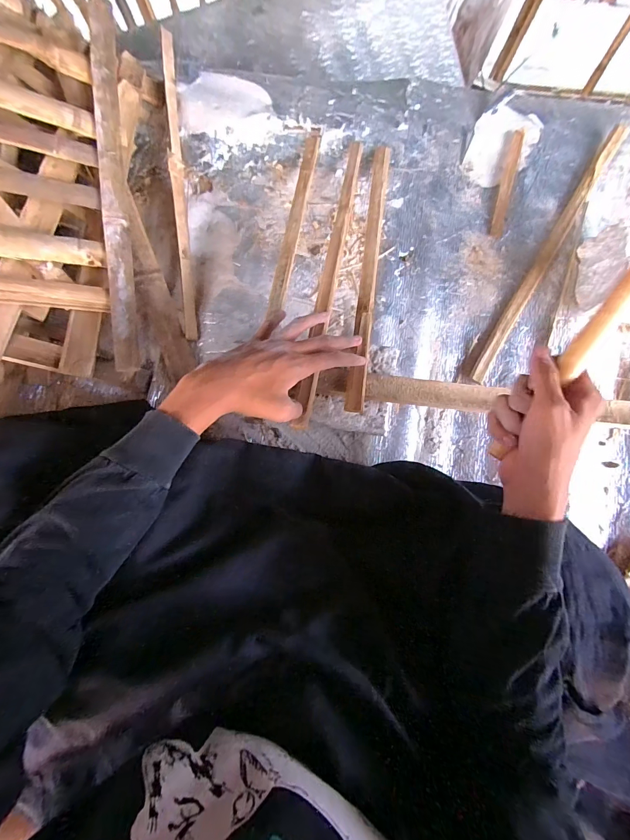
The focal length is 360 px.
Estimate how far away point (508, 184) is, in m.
0.594
